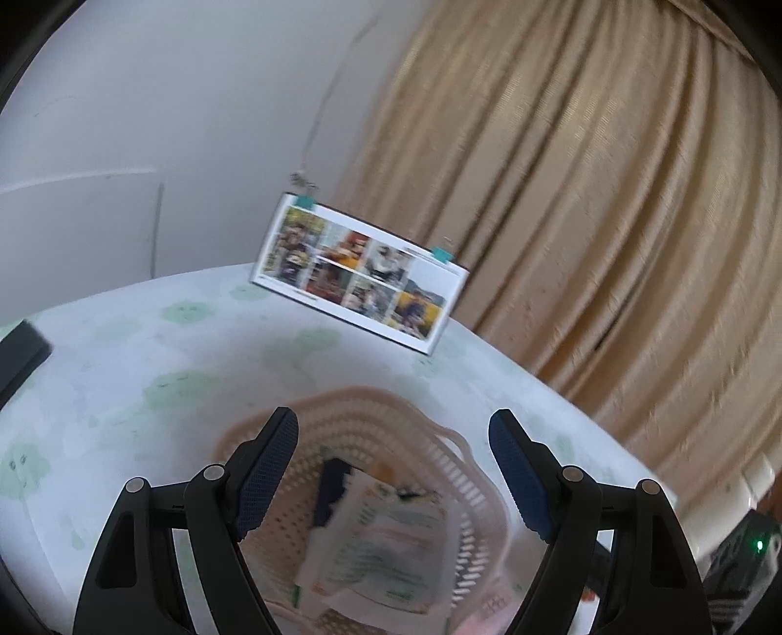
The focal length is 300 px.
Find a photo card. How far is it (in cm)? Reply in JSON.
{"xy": [358, 278], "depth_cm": 41.8}
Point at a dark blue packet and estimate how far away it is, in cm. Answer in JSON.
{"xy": [331, 494], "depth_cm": 18.0}
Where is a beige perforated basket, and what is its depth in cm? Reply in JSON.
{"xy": [371, 414], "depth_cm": 23.0}
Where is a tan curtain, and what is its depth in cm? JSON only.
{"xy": [611, 195], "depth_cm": 67.2}
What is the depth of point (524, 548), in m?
0.218
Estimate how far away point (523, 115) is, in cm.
67.1
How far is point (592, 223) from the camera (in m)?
0.734
